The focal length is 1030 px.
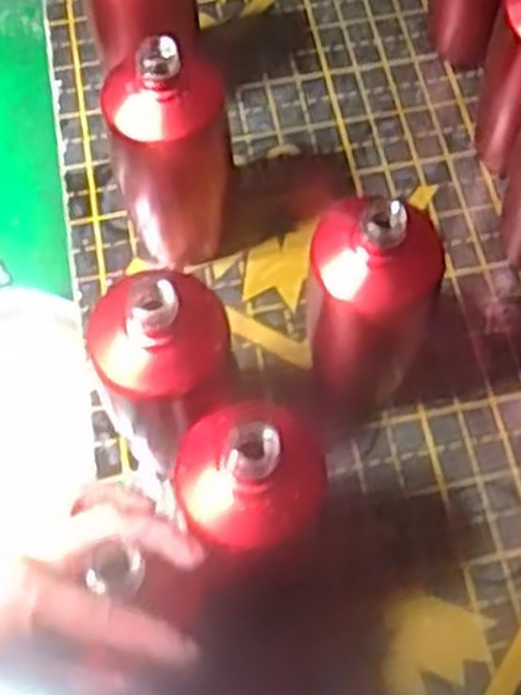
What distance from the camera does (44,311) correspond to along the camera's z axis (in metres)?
1.199

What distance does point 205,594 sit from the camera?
69.5 centimetres

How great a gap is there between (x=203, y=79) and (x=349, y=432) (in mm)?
266

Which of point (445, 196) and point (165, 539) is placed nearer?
point (165, 539)

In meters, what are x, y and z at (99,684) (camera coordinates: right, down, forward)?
(-0.073, 0.152, 0.501)

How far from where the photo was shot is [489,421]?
73.7cm

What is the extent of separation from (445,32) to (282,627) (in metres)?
0.487

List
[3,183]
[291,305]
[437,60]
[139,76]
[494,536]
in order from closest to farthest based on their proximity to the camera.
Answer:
[139,76] → [494,536] → [291,305] → [437,60] → [3,183]

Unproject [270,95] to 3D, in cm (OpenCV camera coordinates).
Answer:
(0.8, -21.3, 85.4)

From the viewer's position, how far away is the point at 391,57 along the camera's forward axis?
86.9 cm

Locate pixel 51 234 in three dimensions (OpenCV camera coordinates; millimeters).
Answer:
(-288, -158, 1433)

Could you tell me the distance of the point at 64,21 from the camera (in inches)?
35.40

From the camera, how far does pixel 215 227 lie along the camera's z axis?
2.596 ft

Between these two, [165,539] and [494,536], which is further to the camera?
[494,536]

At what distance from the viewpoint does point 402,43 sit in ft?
2.868

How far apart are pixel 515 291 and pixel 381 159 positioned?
0.154 metres

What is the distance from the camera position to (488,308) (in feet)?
2.536

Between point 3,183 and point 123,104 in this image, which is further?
point 3,183

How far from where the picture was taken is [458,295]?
771mm

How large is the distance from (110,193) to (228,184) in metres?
0.096

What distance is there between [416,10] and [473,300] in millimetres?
290

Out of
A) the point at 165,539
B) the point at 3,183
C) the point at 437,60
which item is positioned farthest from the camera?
the point at 3,183

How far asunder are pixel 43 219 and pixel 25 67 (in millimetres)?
260
